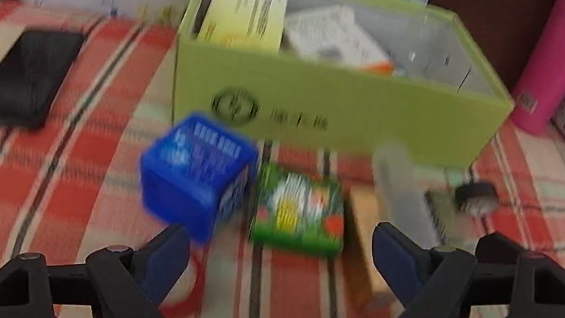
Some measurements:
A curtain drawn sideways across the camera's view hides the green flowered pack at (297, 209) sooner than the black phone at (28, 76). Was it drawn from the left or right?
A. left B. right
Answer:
B. right
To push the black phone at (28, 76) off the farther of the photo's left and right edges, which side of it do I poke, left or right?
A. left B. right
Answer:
A. left
